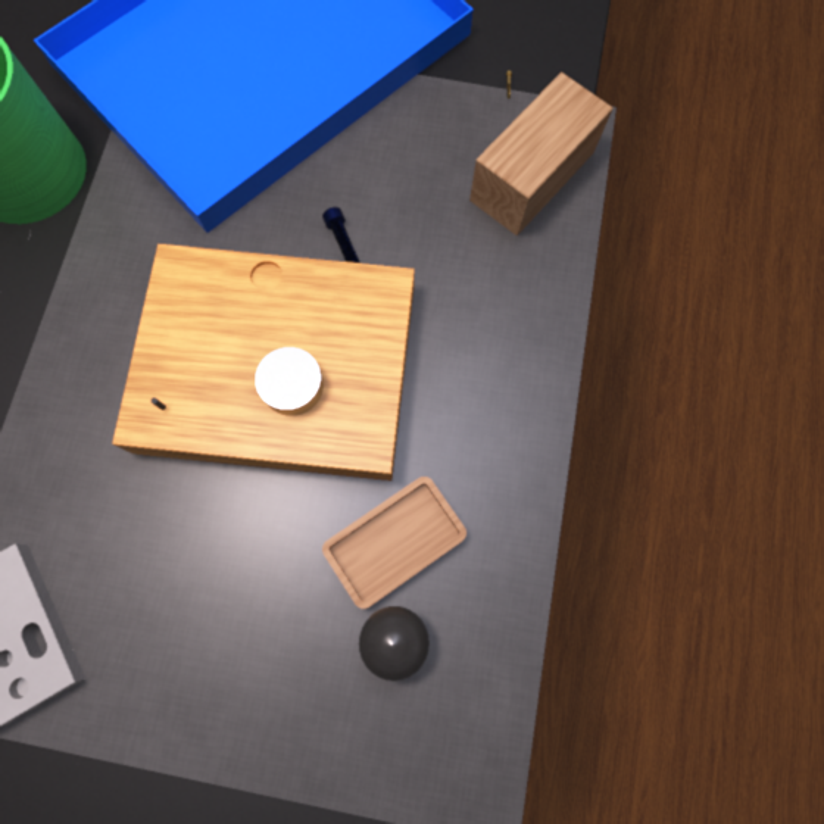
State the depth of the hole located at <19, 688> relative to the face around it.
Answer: about 0.8 cm
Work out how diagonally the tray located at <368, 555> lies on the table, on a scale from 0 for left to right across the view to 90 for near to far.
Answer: about 34 deg
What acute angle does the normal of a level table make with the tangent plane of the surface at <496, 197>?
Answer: about 0 deg
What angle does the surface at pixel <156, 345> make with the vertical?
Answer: about 90 deg
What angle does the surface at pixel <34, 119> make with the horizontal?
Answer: about 90 deg
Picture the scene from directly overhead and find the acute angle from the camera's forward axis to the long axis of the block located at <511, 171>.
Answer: about 40 deg
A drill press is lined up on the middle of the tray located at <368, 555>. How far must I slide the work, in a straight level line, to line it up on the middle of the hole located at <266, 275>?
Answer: about 19.8 cm
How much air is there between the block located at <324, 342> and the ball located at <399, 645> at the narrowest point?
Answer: about 8.0 cm
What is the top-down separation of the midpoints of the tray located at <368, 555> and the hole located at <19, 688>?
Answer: about 24.2 cm
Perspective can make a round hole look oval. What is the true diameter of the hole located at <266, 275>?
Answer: about 2.2 cm
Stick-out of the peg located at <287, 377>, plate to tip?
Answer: about 1.8 cm
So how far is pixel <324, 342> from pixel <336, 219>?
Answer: about 10.5 cm
